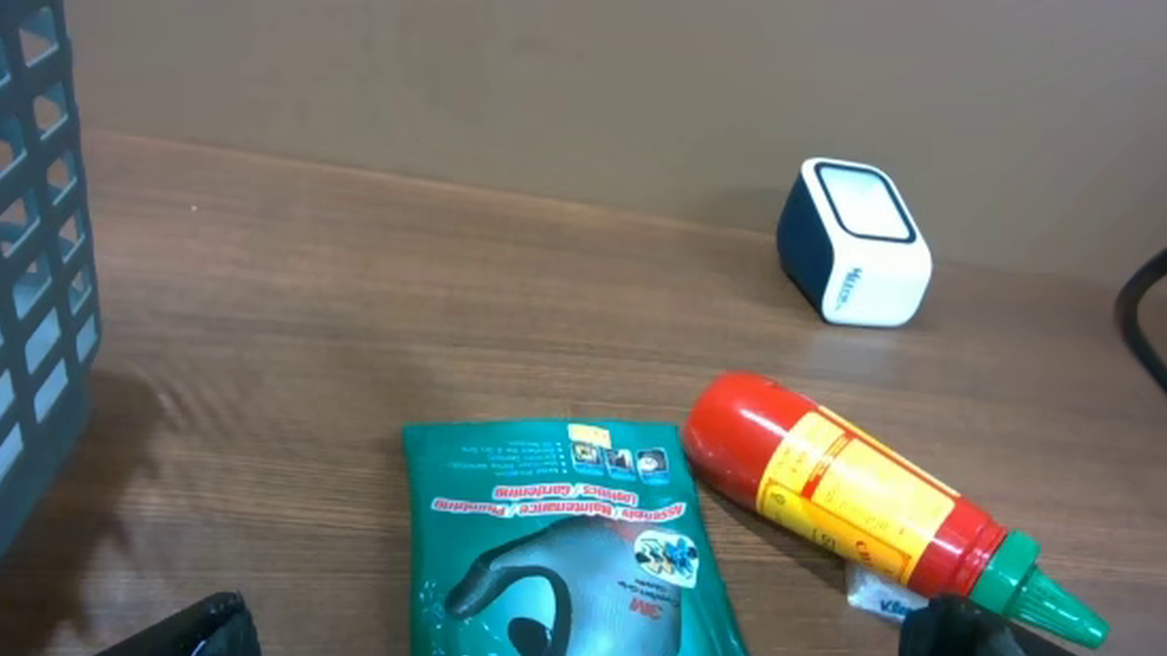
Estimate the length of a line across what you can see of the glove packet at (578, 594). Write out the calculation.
True span: about 12.5 cm
Opposite edges: (414, 599), (724, 591)
Apparent span = sqrt((724 - 414)^2 + (599 - 591)^2) = 310 px
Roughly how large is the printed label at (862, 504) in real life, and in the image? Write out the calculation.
True span: about 7.2 cm
Opposite edges: (777, 451), (927, 545)
Apparent span = sqrt((927 - 777)^2 + (545 - 451)^2) = 177 px
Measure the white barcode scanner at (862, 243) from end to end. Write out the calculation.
True span: about 11.7 cm
Opposite edges: (777, 235), (927, 250)
Apparent span = sqrt((927 - 777)^2 + (250 - 235)^2) = 151 px
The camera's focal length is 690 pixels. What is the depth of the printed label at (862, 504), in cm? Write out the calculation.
Distance from the camera = focal length * true span / apparent span = 690 * 7.2 / 177 = 28.1 cm
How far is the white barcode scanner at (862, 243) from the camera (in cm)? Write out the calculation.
Distance from the camera = focal length * true span / apparent span = 690 * 11.7 / 151 = 53.5 cm
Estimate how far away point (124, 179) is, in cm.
48.6
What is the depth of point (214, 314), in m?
0.39
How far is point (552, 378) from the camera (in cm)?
40.7
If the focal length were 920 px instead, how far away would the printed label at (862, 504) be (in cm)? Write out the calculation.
Distance from the camera = focal length * true span / apparent span = 920 * 7.2 / 177 = 37.4 cm
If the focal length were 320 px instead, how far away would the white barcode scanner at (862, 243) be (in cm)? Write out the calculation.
Distance from the camera = focal length * true span / apparent span = 320 * 11.7 / 151 = 24.8 cm
